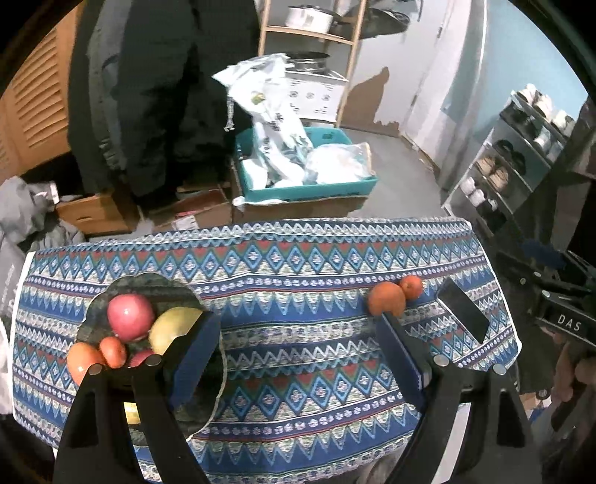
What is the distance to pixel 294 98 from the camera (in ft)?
1.964

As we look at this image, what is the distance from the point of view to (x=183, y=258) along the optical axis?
1.105ft

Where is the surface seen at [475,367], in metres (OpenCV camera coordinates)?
(0.339, 0.220, 0.290)

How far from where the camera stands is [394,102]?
1.390 metres

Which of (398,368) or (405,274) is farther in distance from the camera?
(405,274)

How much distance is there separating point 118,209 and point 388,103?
6.082ft

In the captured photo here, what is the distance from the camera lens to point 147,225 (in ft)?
2.551

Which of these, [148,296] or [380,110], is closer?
[148,296]

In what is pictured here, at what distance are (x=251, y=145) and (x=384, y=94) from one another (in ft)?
4.613

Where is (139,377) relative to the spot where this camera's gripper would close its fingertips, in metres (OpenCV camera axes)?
(-0.055, 0.009, -0.074)

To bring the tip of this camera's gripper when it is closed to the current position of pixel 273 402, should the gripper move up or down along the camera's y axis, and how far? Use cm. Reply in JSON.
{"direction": "down", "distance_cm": 15.0}

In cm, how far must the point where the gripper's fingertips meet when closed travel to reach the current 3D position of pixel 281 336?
18.0

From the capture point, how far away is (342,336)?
321 millimetres

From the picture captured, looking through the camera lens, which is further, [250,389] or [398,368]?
[250,389]

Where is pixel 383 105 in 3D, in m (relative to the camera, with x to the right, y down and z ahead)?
(0.674, -1.132, 1.416)

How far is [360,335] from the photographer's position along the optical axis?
32.7 cm

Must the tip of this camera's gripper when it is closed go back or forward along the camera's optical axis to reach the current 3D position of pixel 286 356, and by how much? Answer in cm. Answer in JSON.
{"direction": "forward", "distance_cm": 14.6}

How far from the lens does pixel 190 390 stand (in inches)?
2.72

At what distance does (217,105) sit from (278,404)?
0.597 m

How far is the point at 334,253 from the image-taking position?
1.302 feet

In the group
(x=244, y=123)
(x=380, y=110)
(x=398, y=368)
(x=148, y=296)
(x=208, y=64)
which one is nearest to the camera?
(x=398, y=368)

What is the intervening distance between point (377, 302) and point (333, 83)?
65.2 cm

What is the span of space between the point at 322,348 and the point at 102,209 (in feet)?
2.772

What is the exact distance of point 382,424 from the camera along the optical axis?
235mm

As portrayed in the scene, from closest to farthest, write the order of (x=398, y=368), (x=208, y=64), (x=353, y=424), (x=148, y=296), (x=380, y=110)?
(x=398, y=368)
(x=353, y=424)
(x=148, y=296)
(x=208, y=64)
(x=380, y=110)

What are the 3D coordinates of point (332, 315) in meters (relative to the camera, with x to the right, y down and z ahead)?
(0.055, 0.098, 0.337)

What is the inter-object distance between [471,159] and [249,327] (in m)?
1.602
